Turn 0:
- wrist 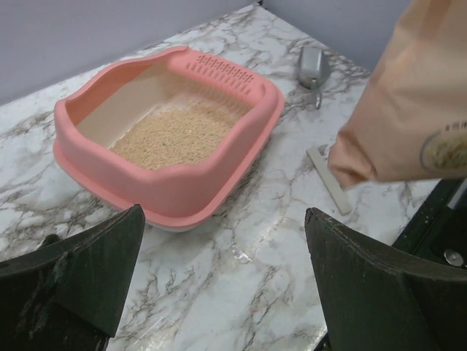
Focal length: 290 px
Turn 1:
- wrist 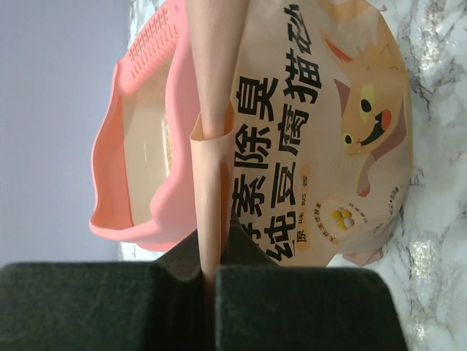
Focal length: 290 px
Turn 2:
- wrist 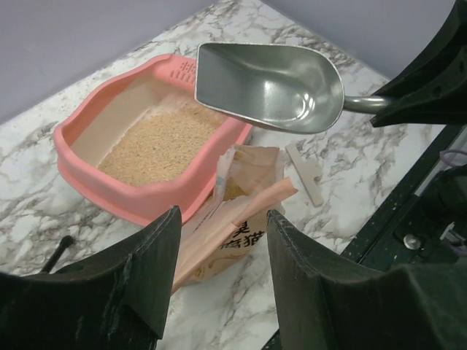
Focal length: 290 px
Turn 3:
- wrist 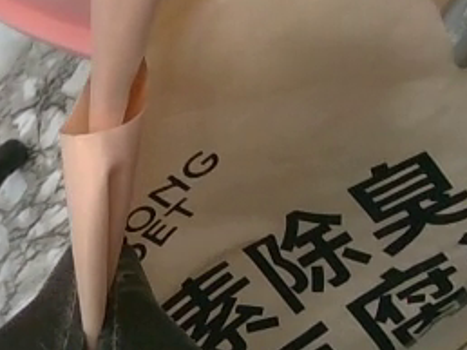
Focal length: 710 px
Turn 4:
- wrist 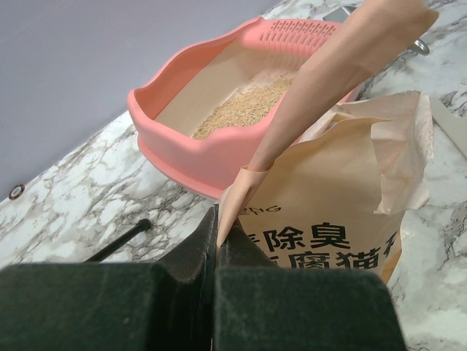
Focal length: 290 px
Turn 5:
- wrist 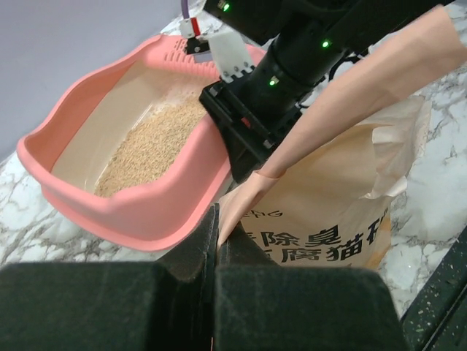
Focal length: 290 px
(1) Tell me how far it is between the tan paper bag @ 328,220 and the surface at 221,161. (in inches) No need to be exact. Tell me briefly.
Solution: 8 in or so.
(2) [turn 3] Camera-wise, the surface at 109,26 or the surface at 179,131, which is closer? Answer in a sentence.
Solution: The surface at 109,26 is the nearer one.
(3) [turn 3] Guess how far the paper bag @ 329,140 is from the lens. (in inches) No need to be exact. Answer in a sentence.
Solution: Its depth is about 6 in.
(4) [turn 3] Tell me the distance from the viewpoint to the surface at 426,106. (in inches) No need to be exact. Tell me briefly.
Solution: About 6 in from the camera.
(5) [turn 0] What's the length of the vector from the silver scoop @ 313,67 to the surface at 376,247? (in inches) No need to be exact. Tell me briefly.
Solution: About 27 in.
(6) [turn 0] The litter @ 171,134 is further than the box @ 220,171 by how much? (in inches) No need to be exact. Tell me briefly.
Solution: Just about 6 in.
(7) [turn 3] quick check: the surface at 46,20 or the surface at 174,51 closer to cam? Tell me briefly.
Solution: The surface at 174,51.
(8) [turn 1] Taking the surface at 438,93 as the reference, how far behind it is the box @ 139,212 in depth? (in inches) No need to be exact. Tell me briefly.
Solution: Just about 9 in.
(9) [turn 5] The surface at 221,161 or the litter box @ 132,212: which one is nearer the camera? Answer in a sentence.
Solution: The closer one is the litter box @ 132,212.
